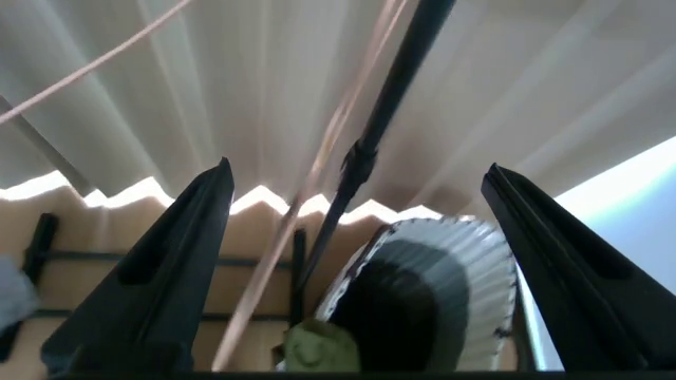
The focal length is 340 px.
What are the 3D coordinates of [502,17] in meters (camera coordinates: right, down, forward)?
(0.289, -0.303, 0.600)

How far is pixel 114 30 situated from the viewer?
522 mm

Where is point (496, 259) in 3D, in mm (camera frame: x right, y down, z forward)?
(357, 155, 768)

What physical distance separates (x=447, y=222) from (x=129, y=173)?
874mm

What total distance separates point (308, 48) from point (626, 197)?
805mm

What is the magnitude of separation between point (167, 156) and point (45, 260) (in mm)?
440

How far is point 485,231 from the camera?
77.4 cm

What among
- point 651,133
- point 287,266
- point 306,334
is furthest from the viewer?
point 287,266

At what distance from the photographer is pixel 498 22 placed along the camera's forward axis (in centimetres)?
60.8

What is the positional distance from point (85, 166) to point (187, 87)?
46.5cm

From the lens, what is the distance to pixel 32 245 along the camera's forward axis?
0.920m

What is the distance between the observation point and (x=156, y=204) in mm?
1031

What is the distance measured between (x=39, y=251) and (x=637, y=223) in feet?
4.927

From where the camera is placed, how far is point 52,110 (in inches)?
26.70

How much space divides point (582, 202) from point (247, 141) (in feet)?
2.955

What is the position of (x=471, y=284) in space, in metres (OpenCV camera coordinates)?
(0.325, 0.230, 0.833)

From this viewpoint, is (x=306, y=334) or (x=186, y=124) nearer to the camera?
(x=306, y=334)

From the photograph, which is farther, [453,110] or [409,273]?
[409,273]

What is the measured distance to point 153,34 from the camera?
544 mm

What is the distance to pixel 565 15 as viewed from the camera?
585 mm

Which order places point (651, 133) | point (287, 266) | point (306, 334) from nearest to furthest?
point (306, 334)
point (651, 133)
point (287, 266)

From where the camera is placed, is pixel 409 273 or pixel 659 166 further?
pixel 409 273

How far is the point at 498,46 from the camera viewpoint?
0.658 m
